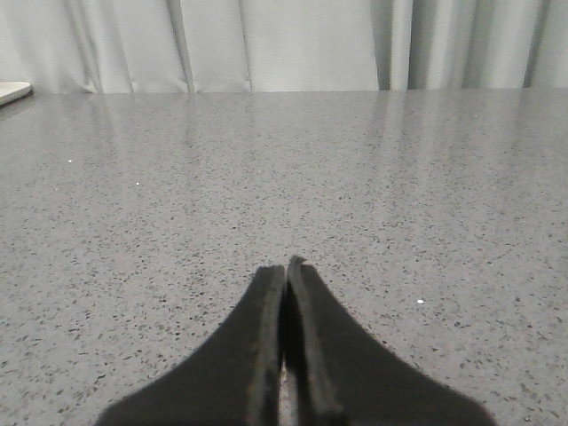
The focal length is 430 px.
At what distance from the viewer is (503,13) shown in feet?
2.080

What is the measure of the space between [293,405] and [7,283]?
0.223 meters

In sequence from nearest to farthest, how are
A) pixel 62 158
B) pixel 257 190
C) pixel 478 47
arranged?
pixel 257 190 < pixel 62 158 < pixel 478 47

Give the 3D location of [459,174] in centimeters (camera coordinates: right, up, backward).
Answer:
(14.9, 1.6, -37.5)

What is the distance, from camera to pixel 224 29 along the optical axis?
2.063ft

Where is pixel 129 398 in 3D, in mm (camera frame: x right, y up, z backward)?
(-22, -29, -61)

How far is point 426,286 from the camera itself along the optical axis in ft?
0.788

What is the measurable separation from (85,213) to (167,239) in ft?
0.264

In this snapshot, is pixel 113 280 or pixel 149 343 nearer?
pixel 149 343

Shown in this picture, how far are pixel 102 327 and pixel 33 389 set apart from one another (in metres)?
0.040

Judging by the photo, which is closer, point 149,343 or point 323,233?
point 149,343

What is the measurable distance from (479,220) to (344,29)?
1.367 feet

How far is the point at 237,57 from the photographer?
25.56 inches

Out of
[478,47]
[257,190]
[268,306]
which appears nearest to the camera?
[268,306]

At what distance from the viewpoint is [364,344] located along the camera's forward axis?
0.078m

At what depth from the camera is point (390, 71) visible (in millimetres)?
668

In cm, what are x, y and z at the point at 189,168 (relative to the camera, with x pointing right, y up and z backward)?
(-8.8, 2.3, -40.1)

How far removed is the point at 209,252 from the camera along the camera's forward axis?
10.80 inches

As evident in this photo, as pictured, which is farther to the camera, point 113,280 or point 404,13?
point 404,13

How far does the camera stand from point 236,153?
43.4cm

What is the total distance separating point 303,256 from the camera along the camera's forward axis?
269mm

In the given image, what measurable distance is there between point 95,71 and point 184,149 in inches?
12.89
